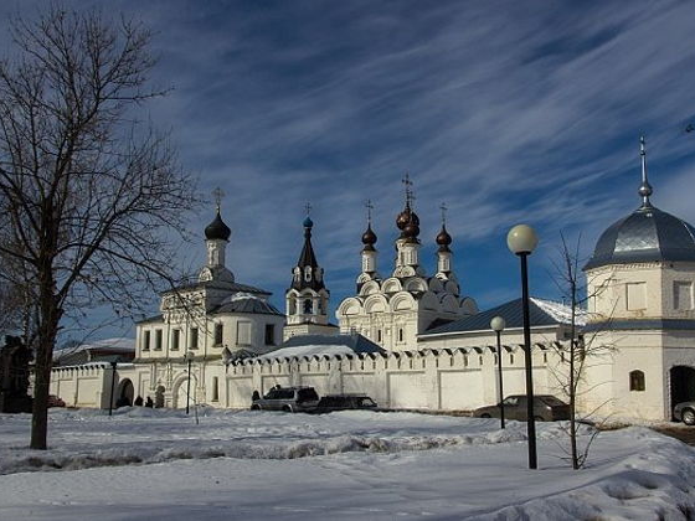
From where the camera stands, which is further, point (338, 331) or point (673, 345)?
point (338, 331)

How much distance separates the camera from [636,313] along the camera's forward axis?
81.9 ft

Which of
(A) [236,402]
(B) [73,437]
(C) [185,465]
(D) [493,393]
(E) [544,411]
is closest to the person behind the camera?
(C) [185,465]

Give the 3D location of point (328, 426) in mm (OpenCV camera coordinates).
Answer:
(-477, 4128, 18156)

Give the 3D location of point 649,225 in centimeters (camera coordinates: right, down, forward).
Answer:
(1068, -125, 2550)

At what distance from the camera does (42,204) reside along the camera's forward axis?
1241cm

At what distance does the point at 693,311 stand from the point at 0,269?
70.1ft

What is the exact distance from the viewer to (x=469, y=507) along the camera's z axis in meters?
5.94

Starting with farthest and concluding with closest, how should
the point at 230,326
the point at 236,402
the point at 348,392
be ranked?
the point at 230,326
the point at 236,402
the point at 348,392

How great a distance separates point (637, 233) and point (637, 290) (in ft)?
6.69

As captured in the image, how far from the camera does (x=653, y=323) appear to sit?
962 inches

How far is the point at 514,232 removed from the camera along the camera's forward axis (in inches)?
377

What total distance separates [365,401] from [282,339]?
22817 mm

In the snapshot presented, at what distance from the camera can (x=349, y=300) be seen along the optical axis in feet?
186

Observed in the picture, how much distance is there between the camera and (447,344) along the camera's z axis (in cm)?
4388

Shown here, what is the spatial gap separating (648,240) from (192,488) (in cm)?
2171

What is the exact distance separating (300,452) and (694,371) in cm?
1885

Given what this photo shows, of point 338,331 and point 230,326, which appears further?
point 338,331

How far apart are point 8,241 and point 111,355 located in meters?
56.6

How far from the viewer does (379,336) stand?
53.5 metres

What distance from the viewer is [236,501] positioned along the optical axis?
21.4 ft

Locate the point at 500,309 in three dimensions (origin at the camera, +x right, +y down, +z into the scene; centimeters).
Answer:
(893, 286, 4225)

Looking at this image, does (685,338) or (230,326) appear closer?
(685,338)
